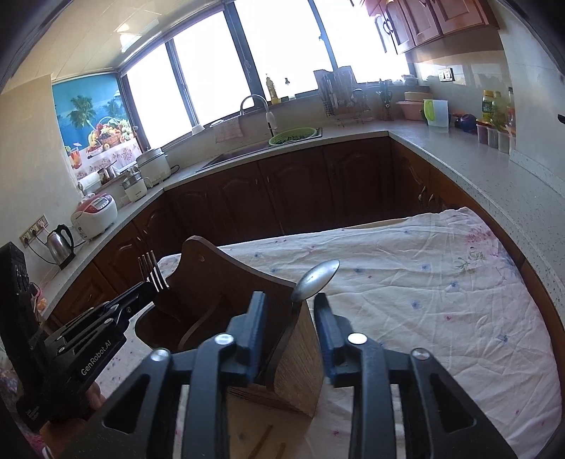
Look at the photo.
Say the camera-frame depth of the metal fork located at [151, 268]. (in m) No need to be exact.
About 0.17 m.
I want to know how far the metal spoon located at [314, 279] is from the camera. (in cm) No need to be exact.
It's 12 cm away.
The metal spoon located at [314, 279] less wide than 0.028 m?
yes
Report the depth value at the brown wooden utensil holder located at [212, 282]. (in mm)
The camera is 159 mm from the brown wooden utensil holder located at [212, 282].
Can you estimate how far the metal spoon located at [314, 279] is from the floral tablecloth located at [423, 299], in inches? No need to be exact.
My estimate is 8 in.
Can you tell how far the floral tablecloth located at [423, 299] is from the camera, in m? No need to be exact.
That's 0.24 m.
